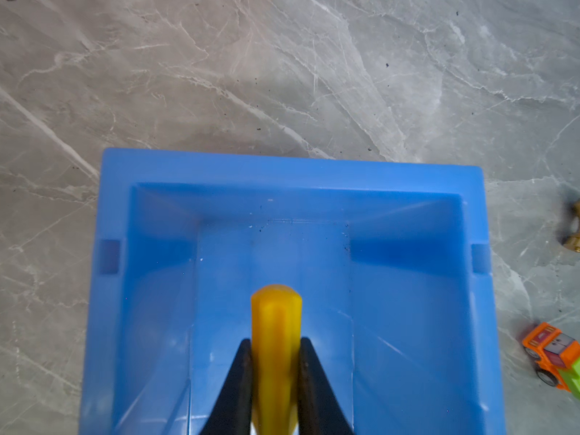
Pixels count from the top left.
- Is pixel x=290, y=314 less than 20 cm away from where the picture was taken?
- Yes.
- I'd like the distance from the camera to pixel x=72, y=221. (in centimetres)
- Close to 17.8 cm.
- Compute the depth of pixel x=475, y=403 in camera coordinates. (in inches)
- 4.0 in or so.
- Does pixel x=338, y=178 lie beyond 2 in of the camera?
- Yes.
